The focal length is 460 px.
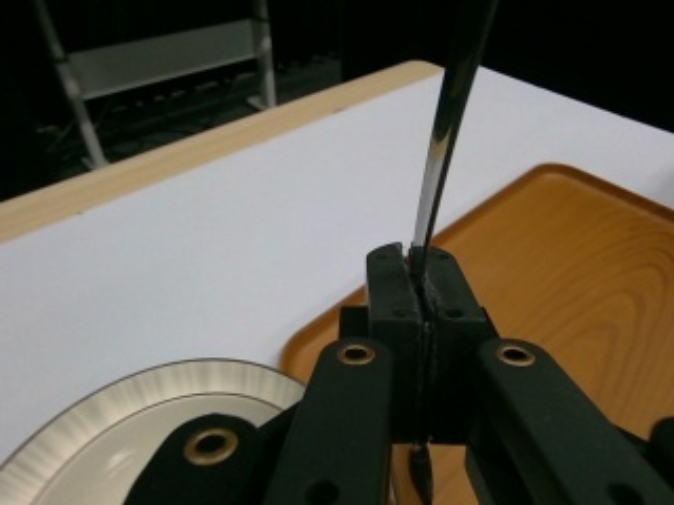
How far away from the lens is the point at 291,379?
25.4 centimetres

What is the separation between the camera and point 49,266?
0.358 metres

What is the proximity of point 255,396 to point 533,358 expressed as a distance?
21.1cm

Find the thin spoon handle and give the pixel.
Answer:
(451, 127)

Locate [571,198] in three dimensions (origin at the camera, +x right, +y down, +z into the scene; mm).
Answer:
(231, -53, 432)

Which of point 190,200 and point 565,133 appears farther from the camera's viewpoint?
point 565,133

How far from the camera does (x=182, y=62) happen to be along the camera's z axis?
1646 millimetres

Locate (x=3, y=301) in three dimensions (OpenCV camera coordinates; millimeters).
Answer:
(-233, 35, 332)

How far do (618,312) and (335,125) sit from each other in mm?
359

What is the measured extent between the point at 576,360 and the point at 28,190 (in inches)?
58.10

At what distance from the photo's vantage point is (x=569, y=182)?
0.456 meters

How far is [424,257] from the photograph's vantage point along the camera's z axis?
0.326ft

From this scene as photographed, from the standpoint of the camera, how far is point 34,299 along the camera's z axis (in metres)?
0.333

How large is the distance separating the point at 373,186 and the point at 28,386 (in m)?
0.312

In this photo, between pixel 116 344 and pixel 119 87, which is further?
pixel 119 87

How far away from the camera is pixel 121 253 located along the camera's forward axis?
370 mm

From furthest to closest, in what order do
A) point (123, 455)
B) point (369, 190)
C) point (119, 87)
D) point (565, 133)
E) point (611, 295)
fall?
point (119, 87) > point (565, 133) > point (369, 190) > point (611, 295) > point (123, 455)

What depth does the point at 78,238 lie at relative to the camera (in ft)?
1.255
